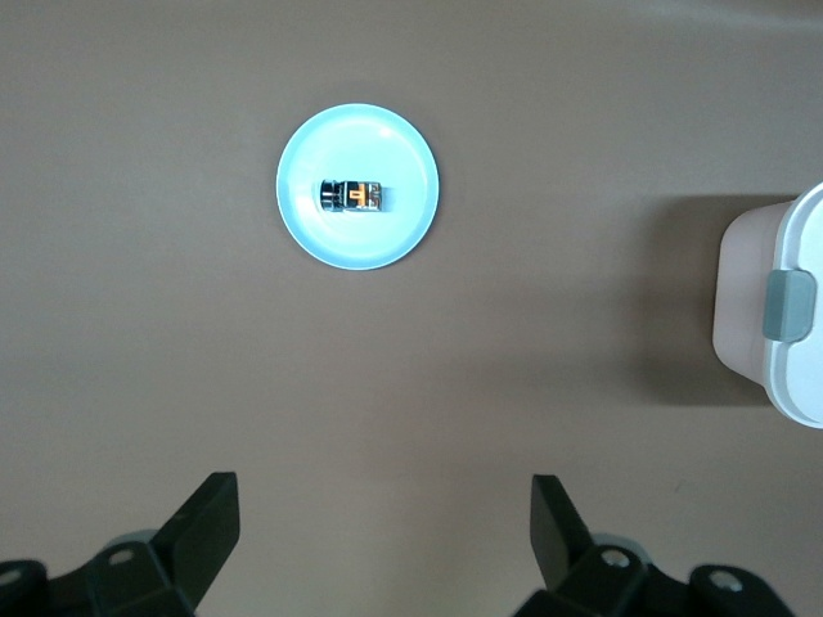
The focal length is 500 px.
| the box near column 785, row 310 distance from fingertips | 45 centimeters. |
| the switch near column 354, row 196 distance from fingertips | 44 centimeters. |
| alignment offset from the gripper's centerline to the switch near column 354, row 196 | Left: 6 centimeters, then up: 16 centimeters. |
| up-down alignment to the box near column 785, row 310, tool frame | Up: 4 centimeters. |
